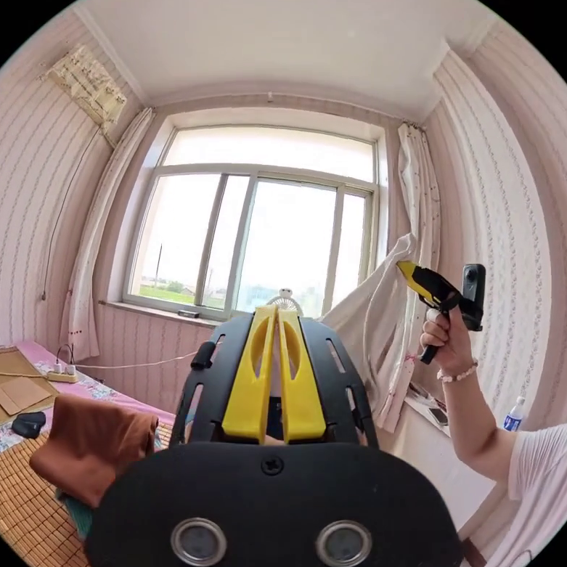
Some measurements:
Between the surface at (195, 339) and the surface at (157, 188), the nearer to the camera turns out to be the surface at (195, 339).
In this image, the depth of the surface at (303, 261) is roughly 5.4ft.
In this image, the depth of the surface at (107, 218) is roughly 4.7ft.
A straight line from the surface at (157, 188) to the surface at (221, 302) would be 4.7ft long.
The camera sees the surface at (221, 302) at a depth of 5.4ft.
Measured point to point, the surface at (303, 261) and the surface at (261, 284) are 1.3ft apart.
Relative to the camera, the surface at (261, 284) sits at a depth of 5.4ft.
